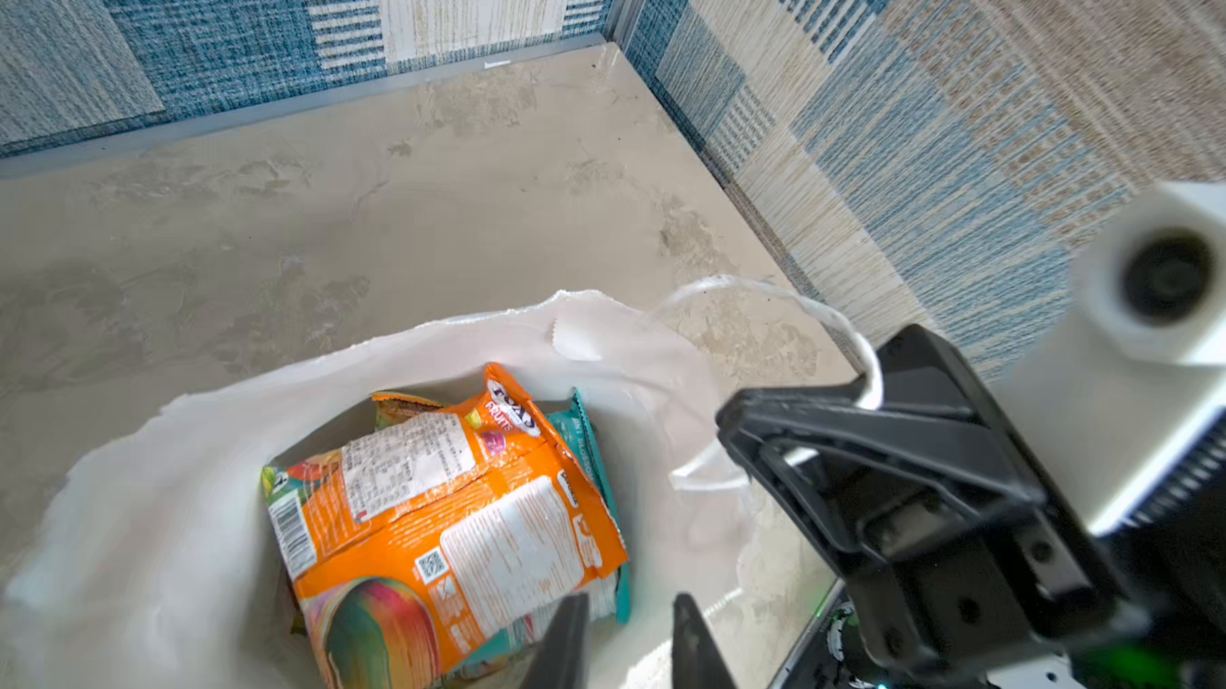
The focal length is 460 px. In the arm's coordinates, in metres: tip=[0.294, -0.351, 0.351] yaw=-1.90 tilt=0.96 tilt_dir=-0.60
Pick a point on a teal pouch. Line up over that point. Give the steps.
Teal pouch: pixel (587, 445)
Going straight down, the gripper lands at: (512, 603)
Error right in the image ≈ 0.042 m
Error up in the image ≈ 0.083 m
Image right, in the arm's axes = (cos(yaw), sin(yaw)) = (cos(-1.90), sin(-1.90)) = (-0.323, -0.946)
Image up, in the arm's axes = (-sin(yaw), cos(yaw)) = (0.946, -0.323)
Move = error right × image right + error up × image up = 0.042 × (-0.323, -0.946) + 0.083 × (0.946, -0.323) = (0.065, -0.067) m
Target = tip + move = (0.294, -0.351) + (0.065, -0.067) = (0.359, -0.418) m
Distance to move = √(0.065² + (-0.067)²) = 0.093 m
Lined up before the move (within 0.02 m)? 0.093 ≥ 0.02, so no
